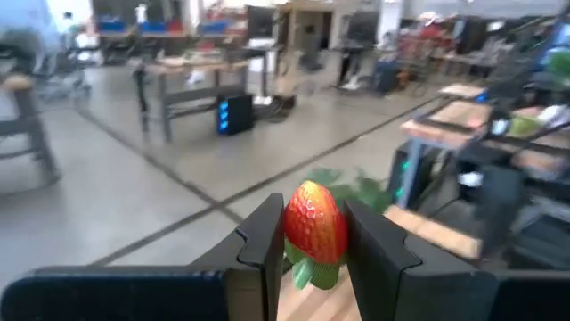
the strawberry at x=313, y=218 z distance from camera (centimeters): 9.0
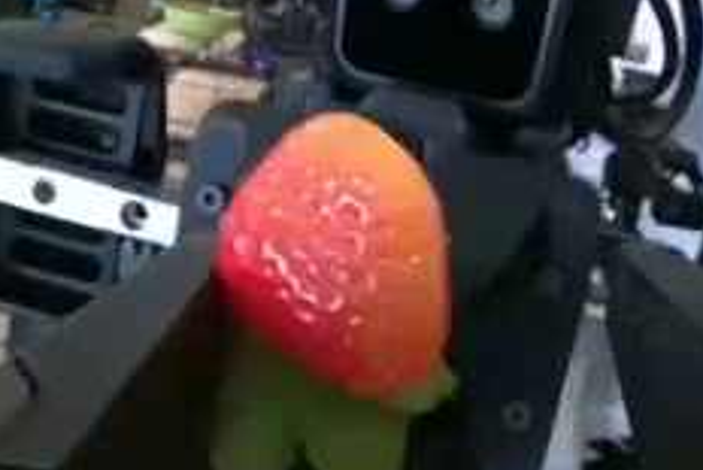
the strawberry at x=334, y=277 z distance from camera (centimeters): 9.9
